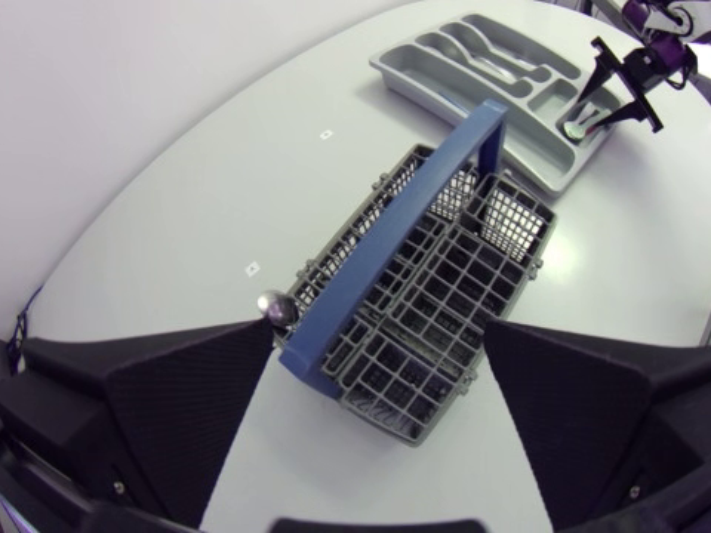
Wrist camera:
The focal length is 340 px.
The camera depth at pixel <157, 267> is 17.8 in.
The image puts pixel <320, 46> at a depth of 23.8 in.
The estimated depth of pixel <405, 404> from the camera is 8.7 in.
The distance of pixel <196, 147> from pixel <295, 172> is about 9.3 in.
From the look of it, pixel <295, 172> is 18.4 in from the camera.
